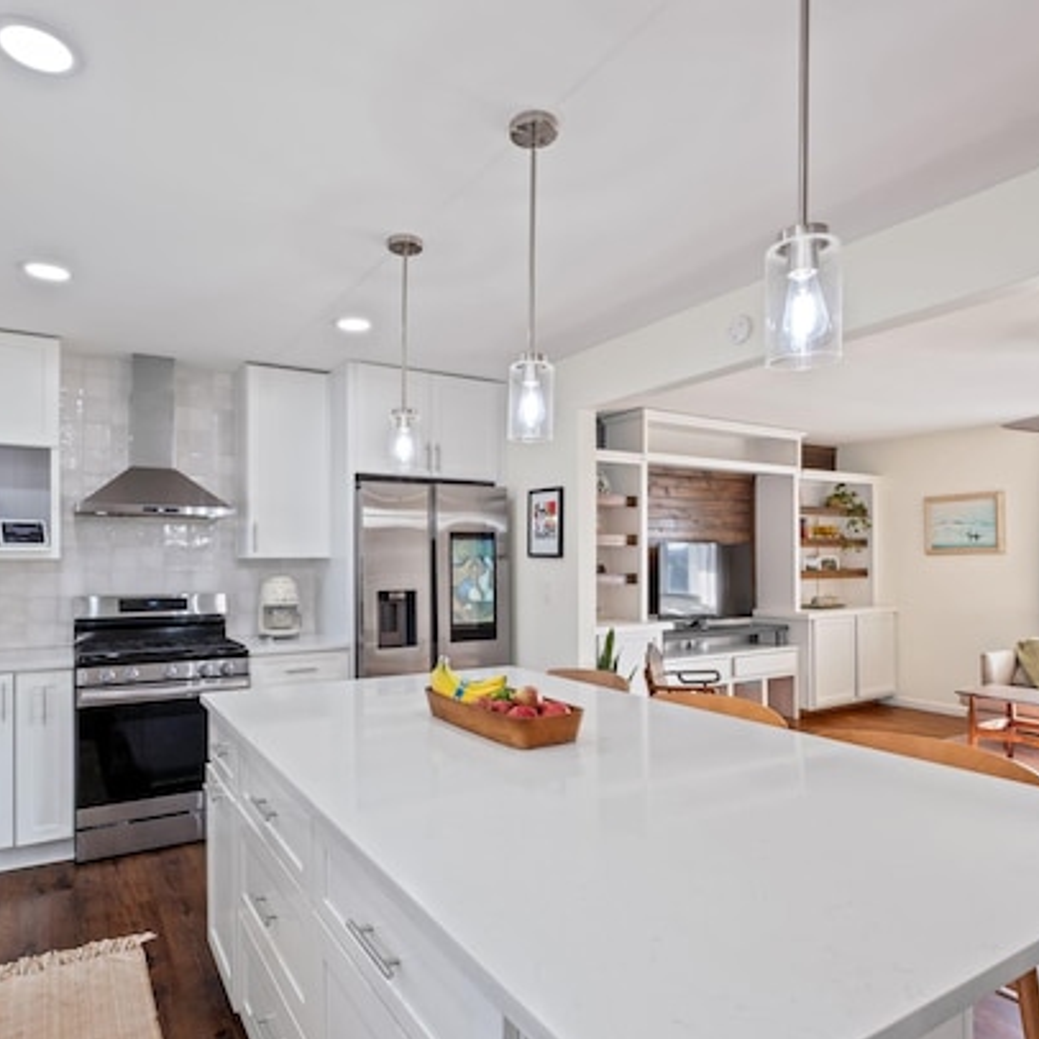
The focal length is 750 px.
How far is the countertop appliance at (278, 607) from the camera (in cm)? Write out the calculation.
Opposite edges: (280, 575), (280, 638)
True size ≈ 34.7 cm
Size in the image = 638 − 575 = 63 px
Distance from the camera = focal length × true size / size in the image = 750 × 34.7 / 63 = 413.1 cm
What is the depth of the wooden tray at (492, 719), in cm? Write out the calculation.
Opposite edges: (431, 713), (580, 729)
True size ≈ 33.5 cm
Size in the image = √((580 − 431)² + (729 − 713)²) = 150 px
Distance from the camera = focal length × true size / size in the image = 750 × 33.5 / 150 = 167.5 cm
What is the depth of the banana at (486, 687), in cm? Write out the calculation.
Opposite edges: (458, 695), (508, 684)
True size ≈ 13.0 cm
Size in the image = √((508 − 458)² + (695 − 684)²) = 51 px
Distance from the camera = focal length × true size / size in the image = 750 × 13.0 / 51 = 191.2 cm
